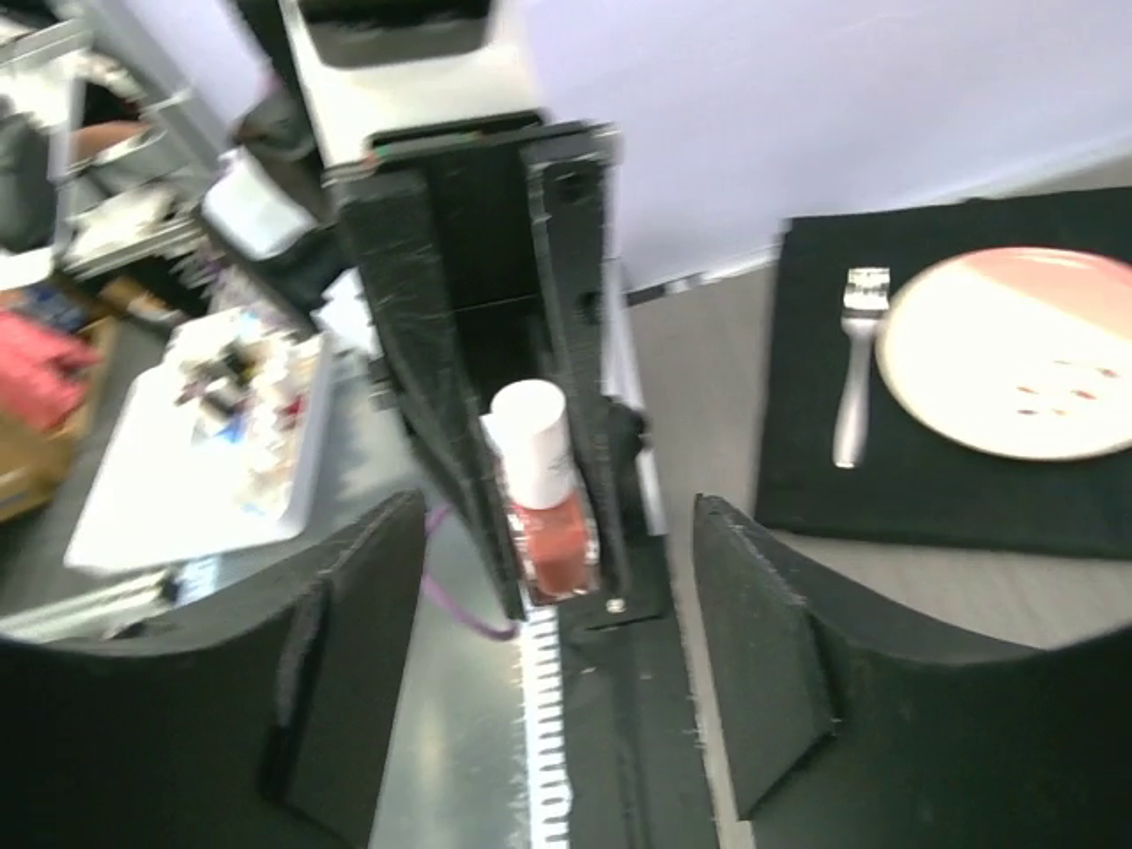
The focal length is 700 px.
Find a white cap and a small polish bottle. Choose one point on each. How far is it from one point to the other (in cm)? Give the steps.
White cap: at (527, 407), depth ≈ 15.3 cm
Small polish bottle: at (549, 504), depth ≈ 16.9 cm
Gap across the image ≈ 2.4 cm
Depth gap = 16.9 - 15.3 = 1.6 cm
Total distance = √(gap across the image² + depth gap²) = √(2.4² + 1.6²) = 2.9 cm
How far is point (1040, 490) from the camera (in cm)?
48.1
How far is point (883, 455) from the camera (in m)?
0.534
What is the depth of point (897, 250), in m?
0.637
